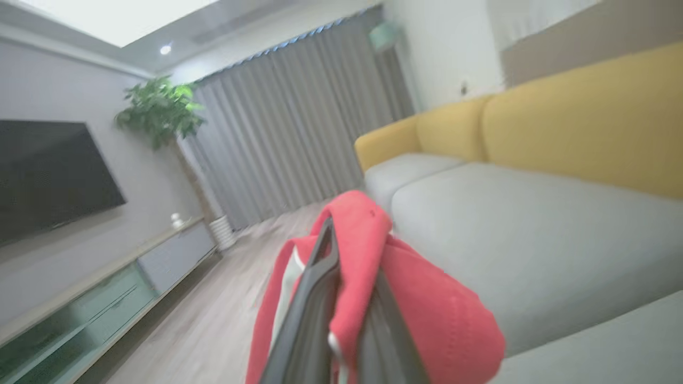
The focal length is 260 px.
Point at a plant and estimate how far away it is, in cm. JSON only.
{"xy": [160, 115], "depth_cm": 255.5}
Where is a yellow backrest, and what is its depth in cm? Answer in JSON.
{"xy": [587, 124], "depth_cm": 80.5}
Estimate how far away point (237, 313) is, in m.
1.557
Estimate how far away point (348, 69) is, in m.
3.372
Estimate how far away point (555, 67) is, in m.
1.202
